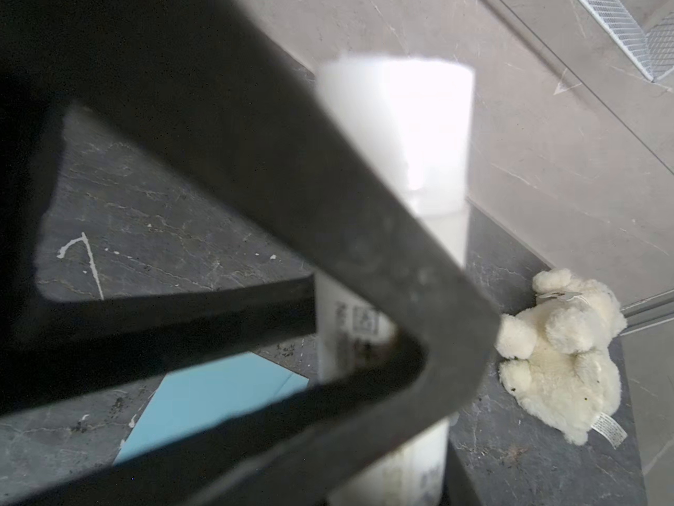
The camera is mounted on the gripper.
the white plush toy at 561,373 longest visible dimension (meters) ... 0.20
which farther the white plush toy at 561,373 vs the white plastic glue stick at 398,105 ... white plush toy
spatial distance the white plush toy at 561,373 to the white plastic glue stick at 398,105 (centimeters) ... 46
